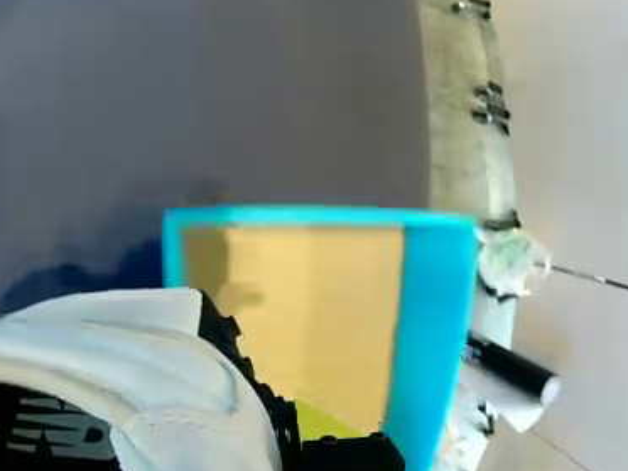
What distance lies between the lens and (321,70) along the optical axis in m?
0.423

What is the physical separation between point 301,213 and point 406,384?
307 mm

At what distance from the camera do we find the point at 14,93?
0.296m

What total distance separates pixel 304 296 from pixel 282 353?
8.0cm

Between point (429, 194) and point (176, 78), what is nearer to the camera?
point (176, 78)

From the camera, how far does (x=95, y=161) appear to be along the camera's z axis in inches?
13.53

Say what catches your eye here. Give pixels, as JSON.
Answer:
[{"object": "white shoe", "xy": [49, 422]}]

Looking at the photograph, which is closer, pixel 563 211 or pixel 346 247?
pixel 346 247

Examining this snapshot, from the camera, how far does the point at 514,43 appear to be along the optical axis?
4.235 feet

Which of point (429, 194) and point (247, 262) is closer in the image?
point (247, 262)

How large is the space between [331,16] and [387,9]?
0.322 feet

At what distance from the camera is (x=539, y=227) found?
4.455ft

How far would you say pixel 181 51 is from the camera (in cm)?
36.5

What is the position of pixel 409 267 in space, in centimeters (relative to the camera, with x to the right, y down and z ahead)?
(12.7, 4.0, 46.0)

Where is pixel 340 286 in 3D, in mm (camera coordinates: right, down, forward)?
(34, 64, 449)

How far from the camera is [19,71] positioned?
0.294 metres

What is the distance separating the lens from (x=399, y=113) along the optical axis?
0.464 meters

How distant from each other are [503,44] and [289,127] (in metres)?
1.566
